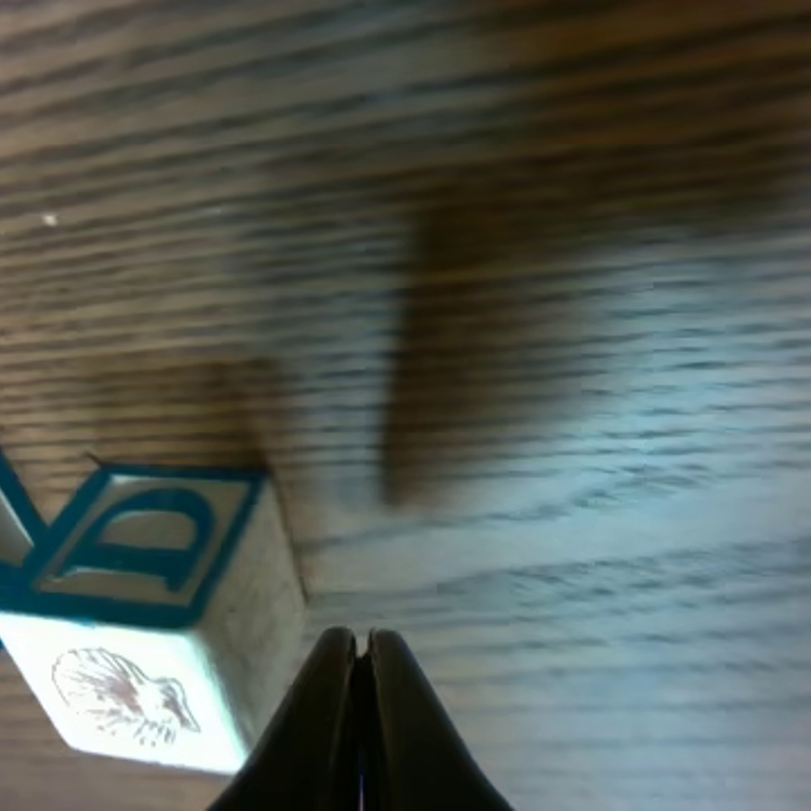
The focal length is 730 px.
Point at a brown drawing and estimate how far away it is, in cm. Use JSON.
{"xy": [131, 706], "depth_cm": 9.6}
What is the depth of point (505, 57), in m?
0.070
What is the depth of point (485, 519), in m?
0.104
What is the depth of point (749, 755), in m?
0.121
